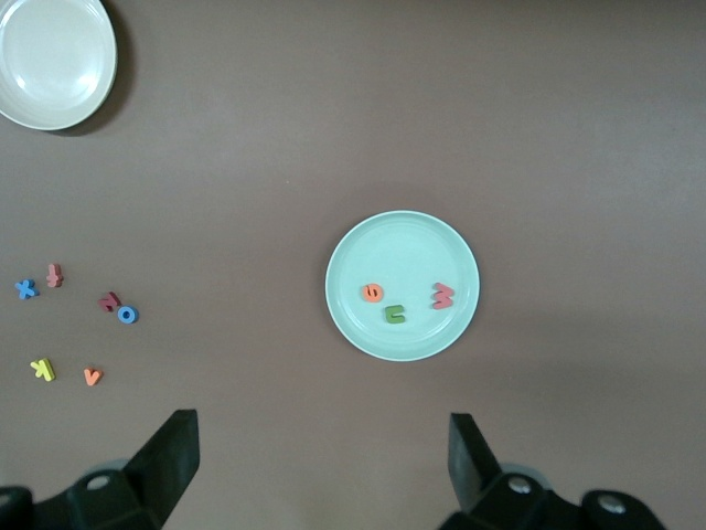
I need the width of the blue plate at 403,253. 19.8 centimeters
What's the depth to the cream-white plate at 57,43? 54.8 centimeters
